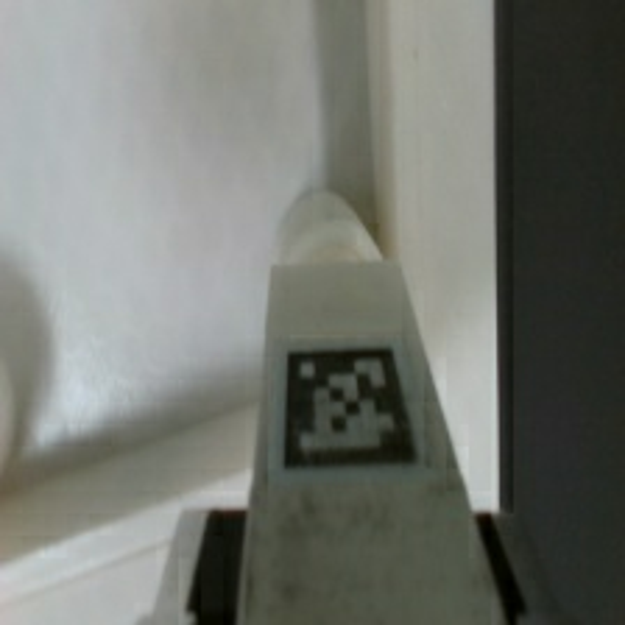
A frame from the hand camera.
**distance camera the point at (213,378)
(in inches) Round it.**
about 6 inches

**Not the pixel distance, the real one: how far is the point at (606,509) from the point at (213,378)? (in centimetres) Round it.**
about 15 centimetres

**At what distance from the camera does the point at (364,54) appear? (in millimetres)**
about 132 millimetres

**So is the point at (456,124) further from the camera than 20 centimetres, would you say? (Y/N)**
N

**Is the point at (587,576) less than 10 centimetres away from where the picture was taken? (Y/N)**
N

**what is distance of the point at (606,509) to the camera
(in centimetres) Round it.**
about 17 centimetres

